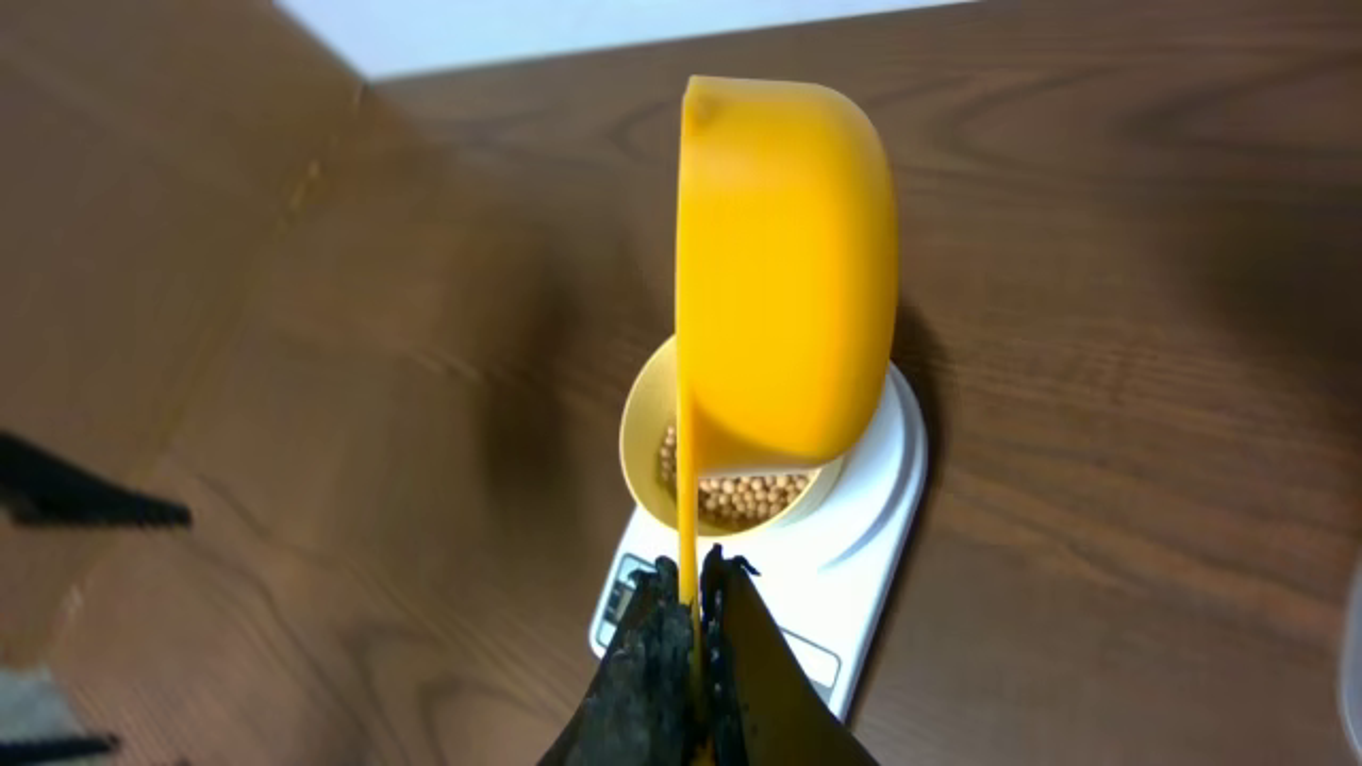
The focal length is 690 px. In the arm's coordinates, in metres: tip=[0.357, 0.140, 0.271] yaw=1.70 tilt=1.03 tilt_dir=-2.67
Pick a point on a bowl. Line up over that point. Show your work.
Bowl: pixel (650, 407)
Spot straight below the gripper: (981, 729)
Offset right in the picture ≈ -0.128 m
Offset up in the picture ≈ 0.156 m
Picture right, in the arm's axes = (cos(yaw), sin(yaw)) = (cos(1.70), sin(1.70)) = (-0.129, 0.992)
Picture up, in the arm's axes = (-sin(yaw), cos(yaw)) = (-0.992, -0.129)
Move = offset right × picture right + offset up × picture up = -0.128 × (-0.129, 0.992) + 0.156 × (-0.992, -0.129) = (-0.138, -0.147) m
Target = tip + move = (0.357, 0.140) + (-0.138, -0.147) = (0.219, -0.007) m
Length of the move = √((-0.138)² + (-0.147)²) = 0.202 m
Lined up before moving (within 0.02 m)? 0.202 ≥ 0.02, so no
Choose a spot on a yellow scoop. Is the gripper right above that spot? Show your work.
Yellow scoop: pixel (788, 226)
Spot straight below the gripper: (981, 729)
Offset right in the picture ≈ 0.027 m (measured in the arm's xy plane; from this camera angle, the point appears left of the landing spot)
Offset up in the picture ≈ 0.048 m
Picture right, in the arm's axes = (cos(yaw), sin(yaw)) = (cos(1.70), sin(1.70)) = (-0.129, 0.992)
Picture up, in the arm's axes = (-sin(yaw), cos(yaw)) = (-0.992, -0.129)
Move = offset right × picture right + offset up × picture up = 0.027 × (-0.129, 0.992) + 0.048 × (-0.992, -0.129) = (-0.051, 0.021) m
Target = tip + move = (0.357, 0.140) + (-0.051, 0.021) = (0.306, 0.161) m
Length of the move = √((-0.051)² + 0.021²) = 0.055 m
Lined up (within 0.02 m)? 0.055 ≥ 0.02, so no
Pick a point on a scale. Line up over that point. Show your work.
Scale: pixel (824, 560)
Spot straight below the gripper: (981, 729)
Offset right in the picture ≈ -0.053 m
Offset up in the picture ≈ 0.073 m
Picture right, in the arm's axes = (cos(yaw), sin(yaw)) = (cos(1.70), sin(1.70)) = (-0.129, 0.992)
Picture up, in the arm's axes = (-sin(yaw), cos(yaw)) = (-0.992, -0.129)
Move = offset right × picture right + offset up × picture up = -0.053 × (-0.129, 0.992) + 0.073 × (-0.992, -0.129) = (-0.066, -0.062) m
Target = tip + move = (0.357, 0.140) + (-0.066, -0.062) = (0.291, 0.078) m
Length of the move = √((-0.066)² + (-0.062)²) = 0.091 m
Lined up before moving (within 0.02 m)? 0.091 ≥ 0.02, so no
